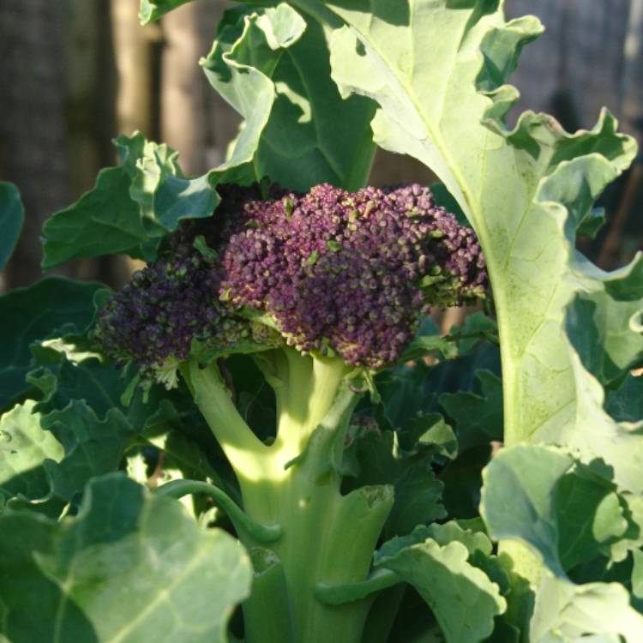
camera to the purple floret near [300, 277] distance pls Roughly 445 mm.
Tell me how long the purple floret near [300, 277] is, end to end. Roughly 112 mm.
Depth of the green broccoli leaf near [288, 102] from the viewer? Roughly 515 mm.
